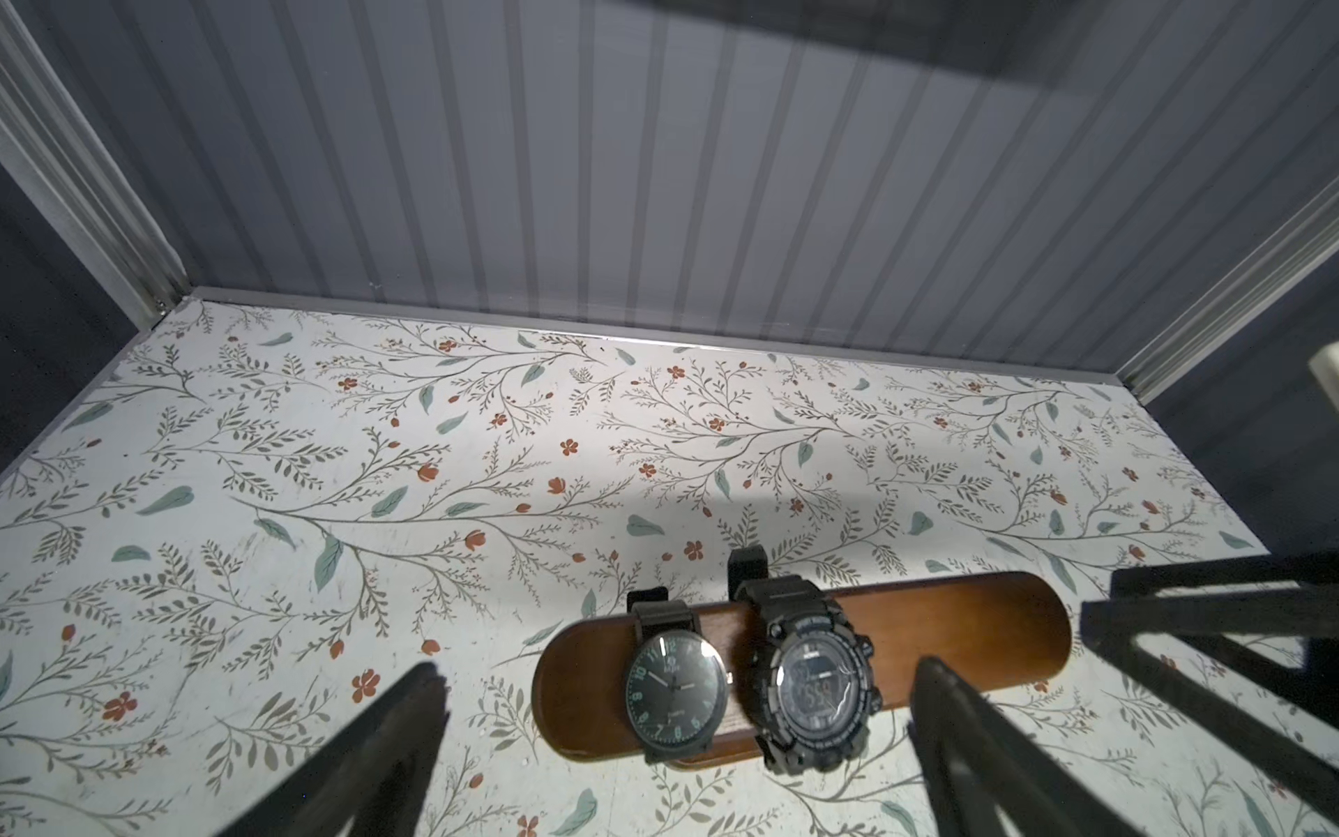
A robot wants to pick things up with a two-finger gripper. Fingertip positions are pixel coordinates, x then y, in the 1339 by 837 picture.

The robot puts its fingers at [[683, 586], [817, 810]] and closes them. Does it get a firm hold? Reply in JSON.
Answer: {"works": true}

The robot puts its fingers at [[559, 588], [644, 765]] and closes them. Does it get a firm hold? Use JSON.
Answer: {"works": false, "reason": "finger_hits_object"}

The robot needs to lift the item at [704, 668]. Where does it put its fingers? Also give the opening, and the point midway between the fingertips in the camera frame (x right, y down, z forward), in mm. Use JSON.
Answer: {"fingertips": [[696, 577], [766, 833]], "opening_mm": 87, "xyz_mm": [23, 101, 188]}

